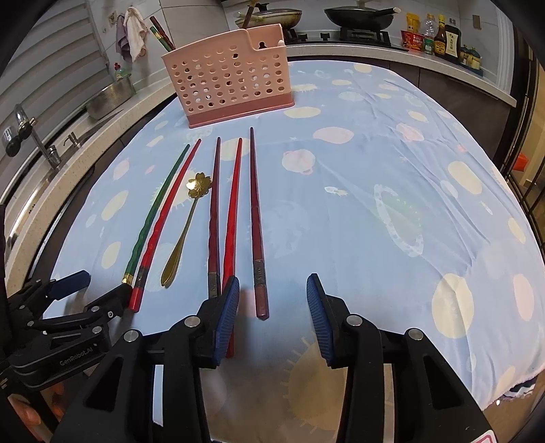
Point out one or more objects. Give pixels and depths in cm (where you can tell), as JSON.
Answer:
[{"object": "caddy", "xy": [235, 85], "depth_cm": 26.3}, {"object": "sink tap", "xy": [24, 133]}, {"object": "red chopstick", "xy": [232, 222], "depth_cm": 17.2}, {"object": "steel bowl", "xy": [109, 97]}]

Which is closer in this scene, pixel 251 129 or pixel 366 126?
pixel 366 126

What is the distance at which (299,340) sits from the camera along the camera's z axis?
111 millimetres

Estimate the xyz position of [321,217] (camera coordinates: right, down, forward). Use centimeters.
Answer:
(3.7, -0.9, 16.2)

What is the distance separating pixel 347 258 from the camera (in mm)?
138

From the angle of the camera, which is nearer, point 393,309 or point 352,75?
point 393,309

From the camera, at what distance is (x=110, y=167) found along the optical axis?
314 mm

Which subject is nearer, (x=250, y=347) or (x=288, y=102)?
(x=250, y=347)

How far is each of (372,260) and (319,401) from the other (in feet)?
0.320

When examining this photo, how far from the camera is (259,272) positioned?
143 millimetres

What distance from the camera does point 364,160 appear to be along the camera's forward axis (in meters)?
0.194

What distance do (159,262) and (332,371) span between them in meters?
0.157

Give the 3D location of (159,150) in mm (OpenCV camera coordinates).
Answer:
(-186, -128, 290)

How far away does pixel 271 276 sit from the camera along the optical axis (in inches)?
5.52

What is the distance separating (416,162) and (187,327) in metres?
0.245

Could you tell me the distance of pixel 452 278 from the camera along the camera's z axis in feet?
0.359

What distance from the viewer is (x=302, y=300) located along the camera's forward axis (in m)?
0.126

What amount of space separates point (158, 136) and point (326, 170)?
1.062 feet
